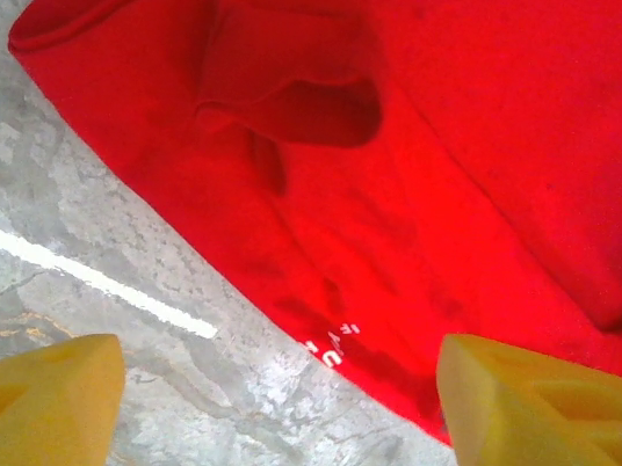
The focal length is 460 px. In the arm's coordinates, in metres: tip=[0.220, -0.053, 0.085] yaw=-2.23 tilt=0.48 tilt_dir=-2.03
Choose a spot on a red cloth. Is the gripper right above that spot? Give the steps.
Red cloth: at (445, 113)
Where the gripper would land: (184, 229)
Gap right in the picture ≈ 0.113 m
Gap up in the picture ≈ 0.029 m
Picture right, in the arm's axes = (cos(yaw), sin(yaw)) = (cos(-2.23), sin(-2.23)) = (-0.612, -0.790)
Picture up, in the arm's axes = (-sin(yaw), cos(yaw)) = (0.790, -0.612)
Move = gap right × picture right + gap up × picture up = 0.113 × (-0.612, -0.790) + 0.029 × (0.790, -0.612) = (-0.046, -0.107) m
Goal = tip + move = (0.220, -0.053) + (-0.046, -0.107) = (0.174, -0.160) m
Distance to move = √((-0.046)² + (-0.107)²) = 0.116 m
Lined up (within 0.02 m)? 0.116 ≥ 0.02, so no
